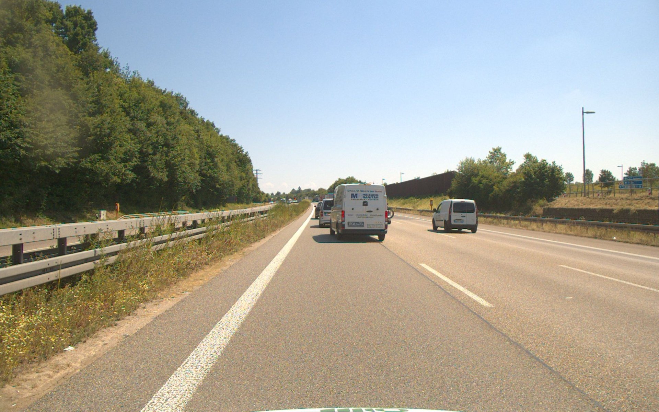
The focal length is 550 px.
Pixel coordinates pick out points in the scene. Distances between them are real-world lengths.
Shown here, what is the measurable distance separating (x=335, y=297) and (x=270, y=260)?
248 inches

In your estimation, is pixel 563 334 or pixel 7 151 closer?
pixel 563 334

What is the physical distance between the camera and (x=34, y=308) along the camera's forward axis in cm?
661

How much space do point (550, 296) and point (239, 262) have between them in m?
8.30

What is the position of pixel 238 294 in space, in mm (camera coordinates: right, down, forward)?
(-1667, 1497, 9526)

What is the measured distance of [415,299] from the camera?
9053 millimetres

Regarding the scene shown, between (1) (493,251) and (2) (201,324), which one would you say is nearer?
(2) (201,324)

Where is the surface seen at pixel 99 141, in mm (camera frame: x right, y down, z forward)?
(-23851, -5881, 56124)

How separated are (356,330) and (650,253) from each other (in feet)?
49.6

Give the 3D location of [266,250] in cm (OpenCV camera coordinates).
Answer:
(-226, 150, 1827)

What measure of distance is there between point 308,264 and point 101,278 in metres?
6.42

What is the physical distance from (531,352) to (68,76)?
185 feet

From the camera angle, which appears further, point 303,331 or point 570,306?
point 570,306

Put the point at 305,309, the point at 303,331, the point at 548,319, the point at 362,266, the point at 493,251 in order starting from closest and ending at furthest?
the point at 303,331 < the point at 548,319 < the point at 305,309 < the point at 362,266 < the point at 493,251

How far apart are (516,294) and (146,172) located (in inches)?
2800

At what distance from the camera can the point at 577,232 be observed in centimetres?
2878

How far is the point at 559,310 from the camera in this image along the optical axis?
27.4 ft

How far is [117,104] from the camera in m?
68.8

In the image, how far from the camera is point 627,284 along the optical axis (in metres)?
11.1

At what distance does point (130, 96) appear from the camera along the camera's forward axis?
72795mm

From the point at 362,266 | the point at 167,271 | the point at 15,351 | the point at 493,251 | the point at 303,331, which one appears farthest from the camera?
the point at 493,251

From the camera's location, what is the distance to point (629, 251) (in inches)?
752

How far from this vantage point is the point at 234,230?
1915 cm
